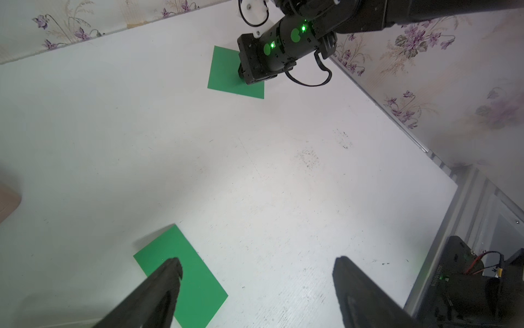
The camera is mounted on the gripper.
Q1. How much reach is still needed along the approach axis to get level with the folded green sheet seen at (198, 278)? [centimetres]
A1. 9.4 cm in the pointing direction.

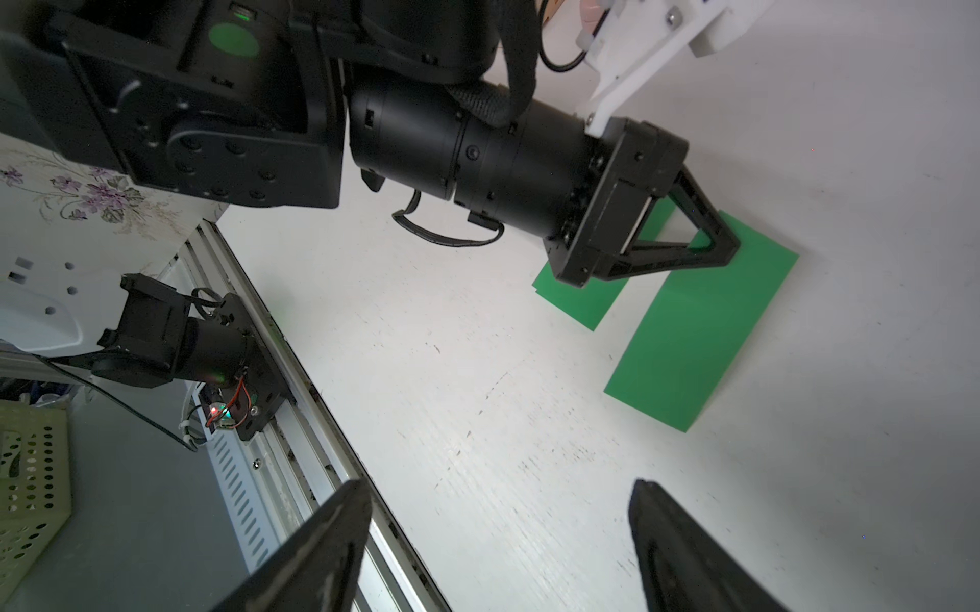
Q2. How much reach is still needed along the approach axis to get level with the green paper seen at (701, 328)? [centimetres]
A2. 12.2 cm in the pointing direction.

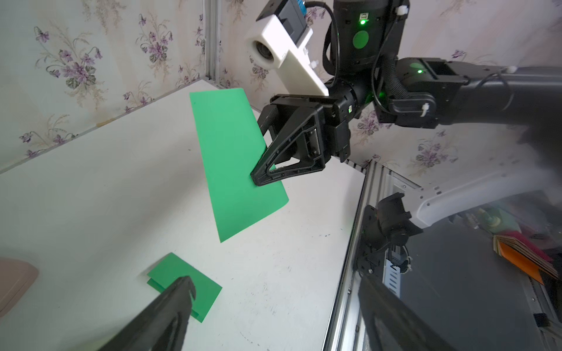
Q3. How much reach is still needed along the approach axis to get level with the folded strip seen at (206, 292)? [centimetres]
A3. 16.9 cm in the pointing direction.

